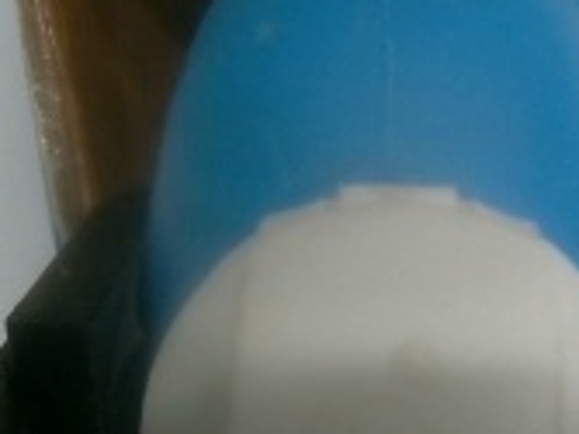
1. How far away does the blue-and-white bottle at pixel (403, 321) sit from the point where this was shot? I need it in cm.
6.2
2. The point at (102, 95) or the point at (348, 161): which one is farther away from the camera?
point at (102, 95)
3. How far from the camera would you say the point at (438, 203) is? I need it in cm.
7.1
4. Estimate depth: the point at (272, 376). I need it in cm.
6.1
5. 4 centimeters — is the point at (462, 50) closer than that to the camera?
no
